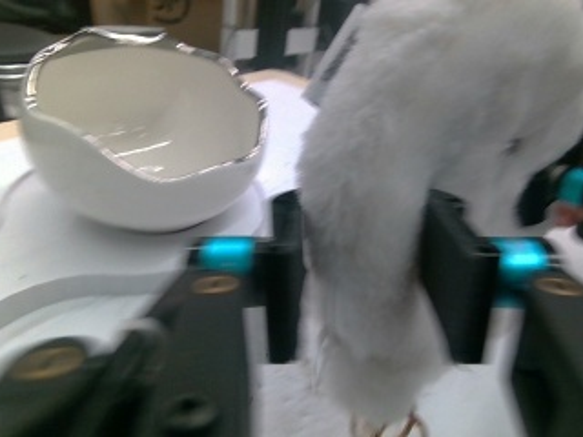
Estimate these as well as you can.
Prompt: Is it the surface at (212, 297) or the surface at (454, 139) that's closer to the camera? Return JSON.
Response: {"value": "surface at (212, 297)"}

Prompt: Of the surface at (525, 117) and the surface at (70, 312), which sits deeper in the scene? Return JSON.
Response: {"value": "surface at (70, 312)"}

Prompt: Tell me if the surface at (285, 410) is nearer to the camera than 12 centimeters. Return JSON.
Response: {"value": false}

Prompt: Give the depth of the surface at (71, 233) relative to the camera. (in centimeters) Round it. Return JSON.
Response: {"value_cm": 25}

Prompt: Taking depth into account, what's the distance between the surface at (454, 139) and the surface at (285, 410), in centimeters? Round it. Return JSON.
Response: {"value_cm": 15}

